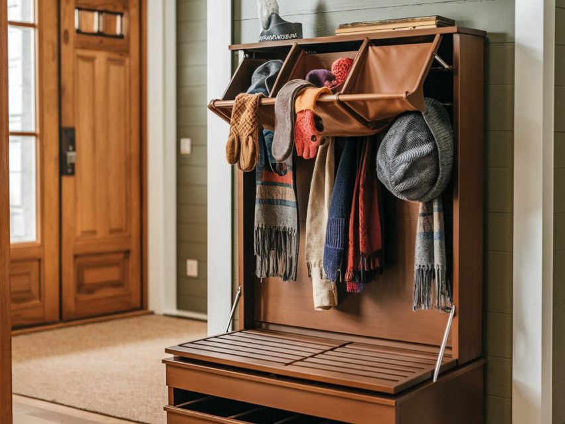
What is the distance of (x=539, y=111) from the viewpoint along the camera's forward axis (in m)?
2.48

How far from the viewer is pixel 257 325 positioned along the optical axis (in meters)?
2.94

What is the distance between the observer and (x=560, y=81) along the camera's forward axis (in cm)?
256

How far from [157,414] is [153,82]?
257cm

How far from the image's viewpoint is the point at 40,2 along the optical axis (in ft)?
16.5

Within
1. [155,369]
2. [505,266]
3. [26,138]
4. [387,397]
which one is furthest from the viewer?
[26,138]

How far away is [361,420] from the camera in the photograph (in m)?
2.24

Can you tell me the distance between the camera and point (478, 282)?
2.57 meters

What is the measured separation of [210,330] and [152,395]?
0.77 meters

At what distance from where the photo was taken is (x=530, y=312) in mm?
2546

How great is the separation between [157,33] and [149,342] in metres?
1.93

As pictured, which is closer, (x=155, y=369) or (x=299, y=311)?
(x=299, y=311)

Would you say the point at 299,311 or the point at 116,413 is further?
the point at 116,413

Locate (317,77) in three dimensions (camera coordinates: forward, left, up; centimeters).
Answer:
(259, -10, 39)

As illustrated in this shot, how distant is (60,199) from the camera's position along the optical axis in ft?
17.1

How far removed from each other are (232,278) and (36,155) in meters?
2.38

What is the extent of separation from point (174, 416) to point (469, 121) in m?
1.19

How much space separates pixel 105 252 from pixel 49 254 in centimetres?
40

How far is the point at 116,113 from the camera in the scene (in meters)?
5.44

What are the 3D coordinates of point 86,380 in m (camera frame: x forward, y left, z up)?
(4.05, 0.90, -0.77)

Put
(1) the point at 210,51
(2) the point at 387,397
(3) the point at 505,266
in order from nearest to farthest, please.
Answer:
(2) the point at 387,397, (3) the point at 505,266, (1) the point at 210,51

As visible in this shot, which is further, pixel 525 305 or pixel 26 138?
pixel 26 138

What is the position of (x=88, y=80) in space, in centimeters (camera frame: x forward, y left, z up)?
(528, 116, 78)
